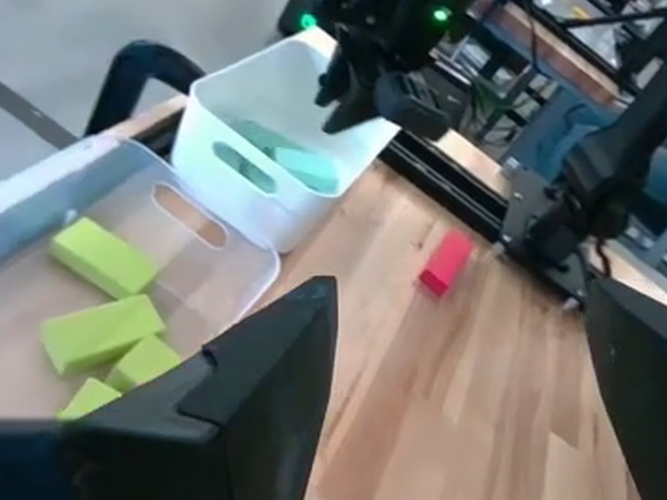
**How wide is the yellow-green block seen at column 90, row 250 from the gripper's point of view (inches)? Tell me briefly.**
Approximately 1.2 in.

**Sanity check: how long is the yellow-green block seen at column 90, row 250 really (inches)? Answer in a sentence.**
It measures roughly 2.4 in.

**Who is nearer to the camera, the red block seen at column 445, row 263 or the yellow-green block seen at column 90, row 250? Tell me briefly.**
Closer: the yellow-green block

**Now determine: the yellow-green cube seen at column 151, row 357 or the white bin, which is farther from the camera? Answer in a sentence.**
The white bin, it's more distant.

